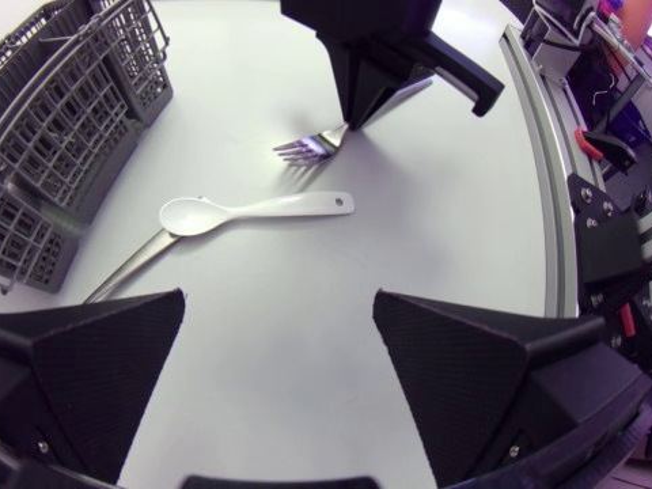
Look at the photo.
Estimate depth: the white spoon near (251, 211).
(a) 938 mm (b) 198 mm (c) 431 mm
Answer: b
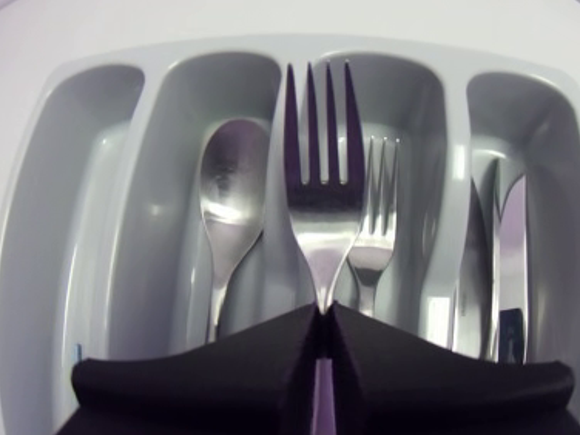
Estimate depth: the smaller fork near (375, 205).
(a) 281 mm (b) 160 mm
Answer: b
